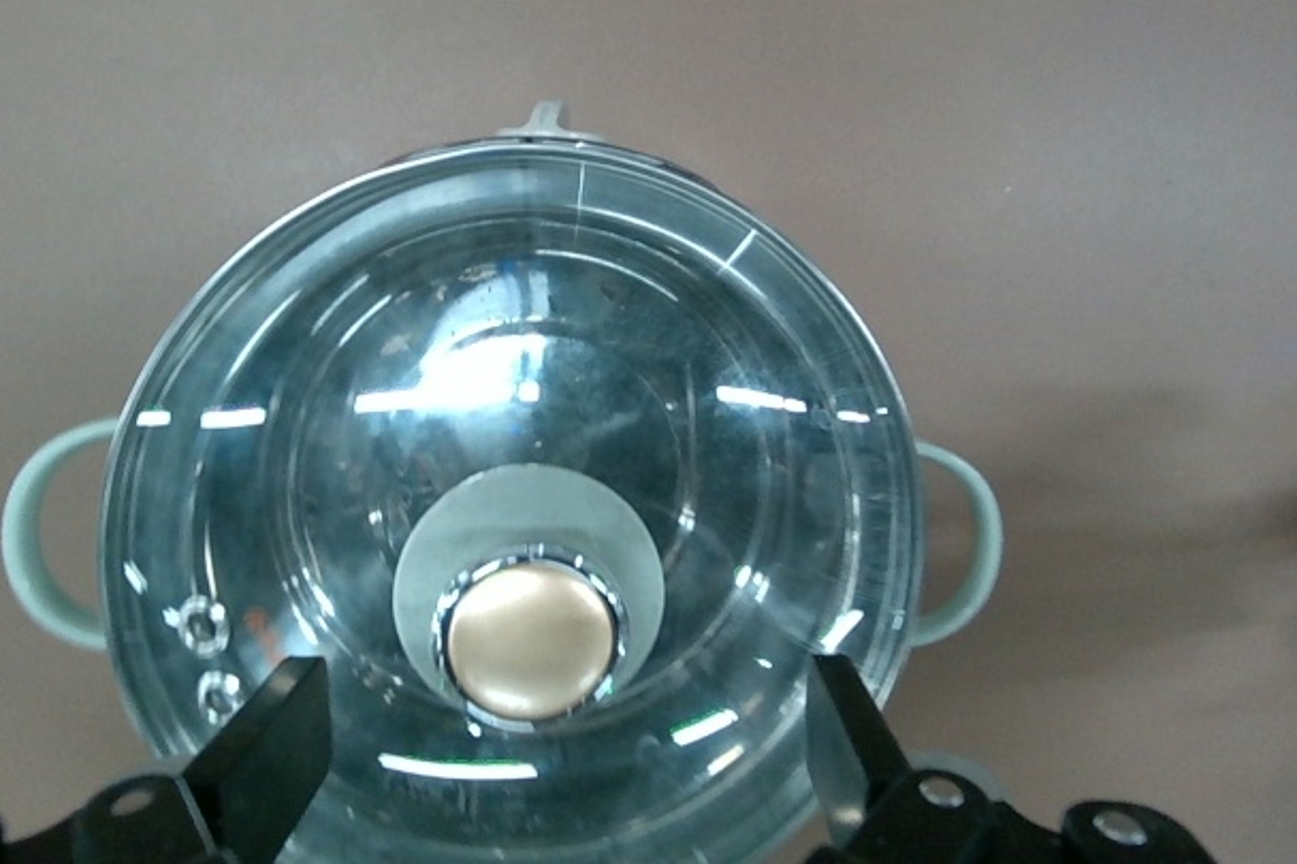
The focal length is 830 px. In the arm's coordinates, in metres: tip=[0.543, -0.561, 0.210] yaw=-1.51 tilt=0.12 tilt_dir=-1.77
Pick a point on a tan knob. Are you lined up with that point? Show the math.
Tan knob: at (532, 628)
Where the gripper would land: (562, 610)
Offset right in the image ≈ -0.007 m
Offset up in the image ≈ -0.005 m
Image right, in the arm's axes = (cos(yaw), sin(yaw)) = (cos(-1.51), sin(-1.51)) = (0.061, -0.998)
Image up, in the arm's axes = (-sin(yaw), cos(yaw)) = (0.998, 0.061)
Move = offset right * image right + offset up * image up = -0.007 * (0.061, -0.998) + (-0.005) * (0.998, 0.061) = (-0.005, 0.007) m
New position = tip + move = (0.543, -0.561) + (-0.005, 0.007) = (0.538, -0.554) m
Distance to move = sqrt((-0.005)^2 + 0.007^2) = 0.009 m
Lined up (within 0.02 m)? 0.009 < 0.02, so yes
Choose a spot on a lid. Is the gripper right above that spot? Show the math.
Lid: at (517, 436)
Where the gripper would land: (562, 610)
Offset right in the image ≈ -0.009 m
Offset up in the image ≈ 0.029 m
Image right, in the arm's axes = (cos(yaw), sin(yaw)) = (cos(-1.51), sin(-1.51)) = (0.061, -0.998)
Image up, in the arm's axes = (-sin(yaw), cos(yaw)) = (0.998, 0.061)
Move = offset right * image right + offset up * image up = -0.009 * (0.061, -0.998) + 0.029 * (0.998, 0.061) = (0.028, 0.011) m
New position = tip + move = (0.543, -0.561) + (0.028, 0.011) = (0.571, -0.550) m
Distance to move = sqrt(0.028^2 + 0.011^2) = 0.030 m
Lined up (within 0.02 m)? 0.030 >= 0.02, so no
